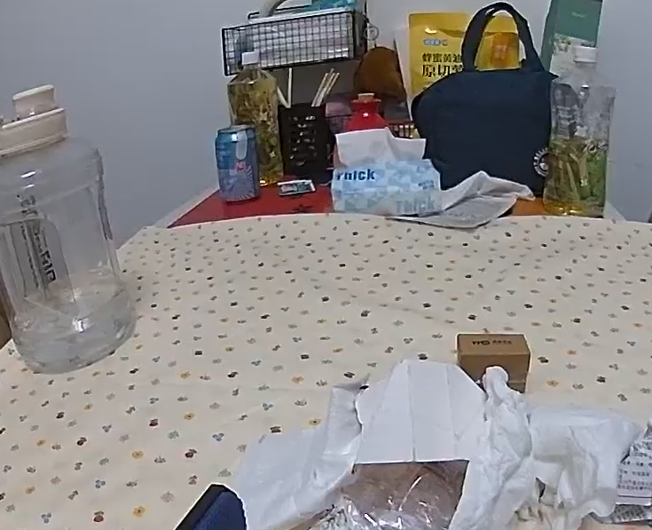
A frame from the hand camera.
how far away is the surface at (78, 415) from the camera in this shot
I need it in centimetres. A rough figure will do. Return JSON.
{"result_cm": 37}
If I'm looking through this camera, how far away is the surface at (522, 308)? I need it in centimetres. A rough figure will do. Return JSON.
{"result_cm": 44}
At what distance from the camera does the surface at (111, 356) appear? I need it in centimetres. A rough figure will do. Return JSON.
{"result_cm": 44}
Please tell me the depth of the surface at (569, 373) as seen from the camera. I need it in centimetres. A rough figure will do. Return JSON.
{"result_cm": 35}
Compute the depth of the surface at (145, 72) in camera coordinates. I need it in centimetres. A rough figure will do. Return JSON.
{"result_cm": 116}
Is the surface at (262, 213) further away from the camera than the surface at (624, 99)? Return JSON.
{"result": false}
